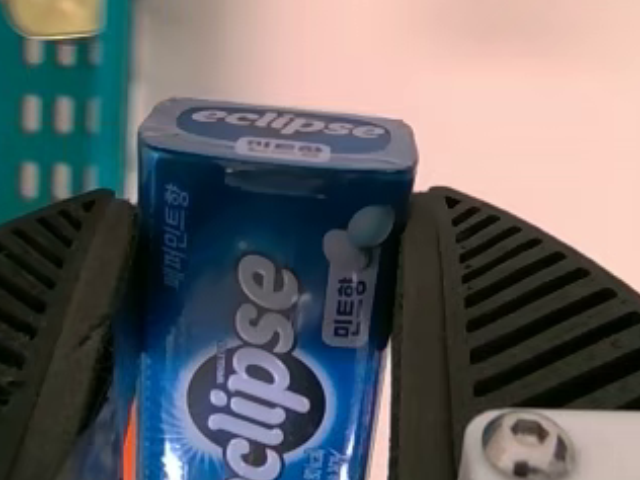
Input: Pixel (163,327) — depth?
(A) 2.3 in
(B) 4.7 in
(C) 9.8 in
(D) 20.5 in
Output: (B)
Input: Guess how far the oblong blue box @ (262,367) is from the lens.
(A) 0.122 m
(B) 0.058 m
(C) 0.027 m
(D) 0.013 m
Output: (A)
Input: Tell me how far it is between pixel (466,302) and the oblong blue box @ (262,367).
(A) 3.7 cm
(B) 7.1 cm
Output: (A)
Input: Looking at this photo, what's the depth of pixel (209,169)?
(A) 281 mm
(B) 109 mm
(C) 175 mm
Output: (B)
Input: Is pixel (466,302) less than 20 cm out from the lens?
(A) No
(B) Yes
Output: (B)
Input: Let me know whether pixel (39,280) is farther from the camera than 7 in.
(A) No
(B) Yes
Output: (A)
